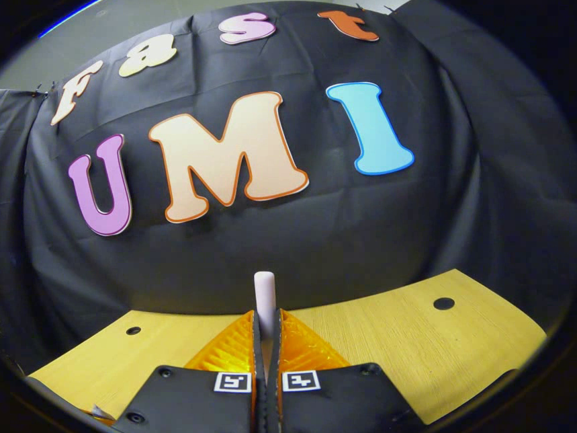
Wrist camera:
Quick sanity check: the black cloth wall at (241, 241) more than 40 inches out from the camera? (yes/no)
No.
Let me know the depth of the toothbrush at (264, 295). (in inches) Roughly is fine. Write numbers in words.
Five inches.
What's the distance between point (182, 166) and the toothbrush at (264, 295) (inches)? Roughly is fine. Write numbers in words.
Nineteen inches.
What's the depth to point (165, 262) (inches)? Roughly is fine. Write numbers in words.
Nineteen inches.
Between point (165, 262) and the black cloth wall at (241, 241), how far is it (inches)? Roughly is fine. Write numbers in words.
Nine inches.
